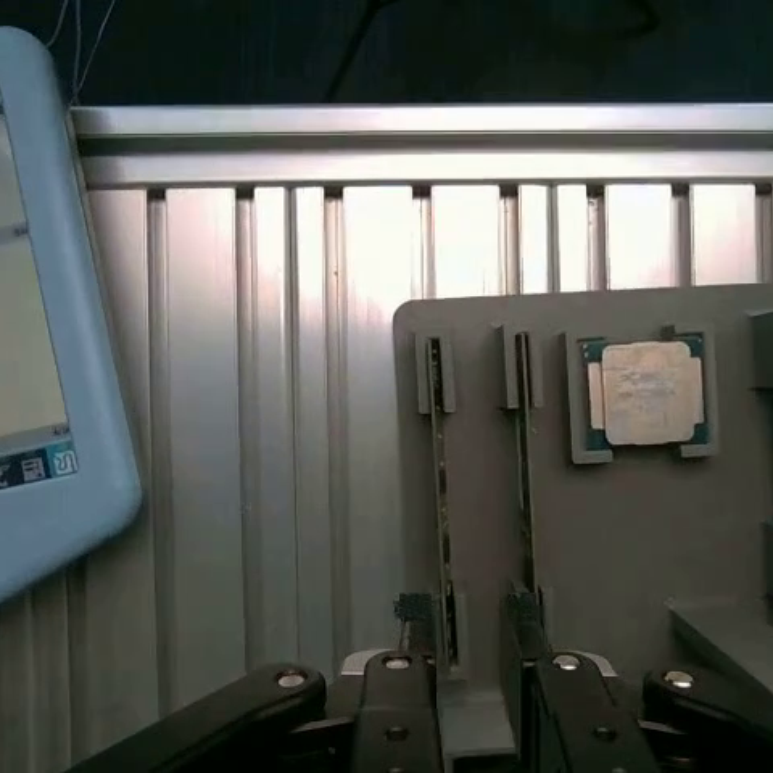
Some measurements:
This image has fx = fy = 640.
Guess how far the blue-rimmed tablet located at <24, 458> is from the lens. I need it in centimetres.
24.9 centimetres.

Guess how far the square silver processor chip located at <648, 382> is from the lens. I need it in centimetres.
26.9 centimetres.

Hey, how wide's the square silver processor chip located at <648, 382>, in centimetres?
4.9 centimetres.

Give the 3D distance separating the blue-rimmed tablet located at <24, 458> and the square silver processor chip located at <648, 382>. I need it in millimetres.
256 millimetres.

